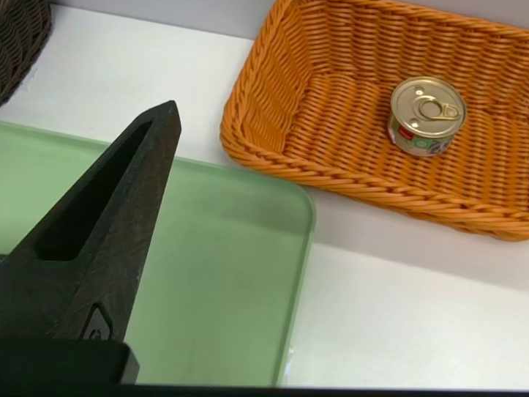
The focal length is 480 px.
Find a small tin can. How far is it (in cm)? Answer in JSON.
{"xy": [429, 108], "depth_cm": 42.1}
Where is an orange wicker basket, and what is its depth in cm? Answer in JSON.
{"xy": [344, 42], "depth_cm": 46.2}
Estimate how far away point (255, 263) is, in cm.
37.8
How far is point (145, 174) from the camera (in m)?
0.095
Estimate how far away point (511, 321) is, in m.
0.365
